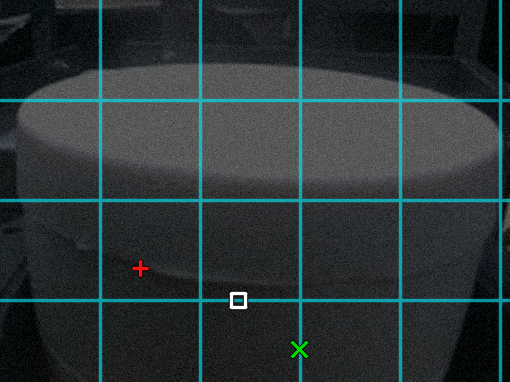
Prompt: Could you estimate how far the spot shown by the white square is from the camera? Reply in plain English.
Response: Depth: 60mm.

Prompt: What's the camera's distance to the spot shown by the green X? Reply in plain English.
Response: Somewhere near 63mm.

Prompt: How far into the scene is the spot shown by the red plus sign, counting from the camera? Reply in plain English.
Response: Maybe 60mm.

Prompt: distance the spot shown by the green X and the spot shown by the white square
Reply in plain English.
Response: Just about 9mm.

